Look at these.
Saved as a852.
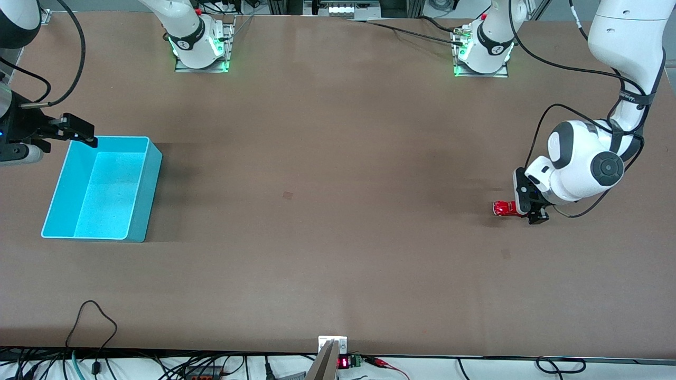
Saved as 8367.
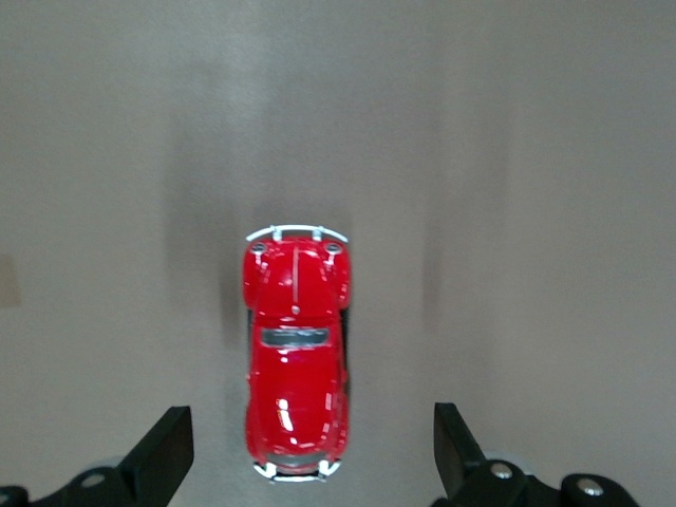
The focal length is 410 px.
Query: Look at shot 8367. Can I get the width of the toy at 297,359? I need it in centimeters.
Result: 4.0 centimeters
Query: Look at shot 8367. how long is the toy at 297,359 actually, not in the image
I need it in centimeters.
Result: 11.3 centimeters
